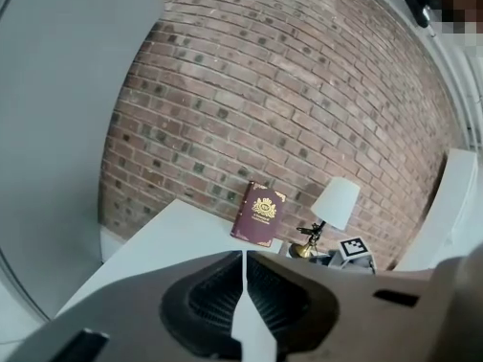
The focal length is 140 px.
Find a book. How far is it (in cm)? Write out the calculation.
Pixel: (260, 214)
Endpoints: (249, 241), (269, 188)
Apparent size = sqrt((269 - 249)^2 + (241 - 188)^2) = 57 px
Actual size ≈ 21.5 cm
Depth = focal length * actual size / apparent size = 140 * 21.5 / 57 = 52.8 cm
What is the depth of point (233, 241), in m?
0.501
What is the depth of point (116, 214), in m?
0.618
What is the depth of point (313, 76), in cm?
49.0
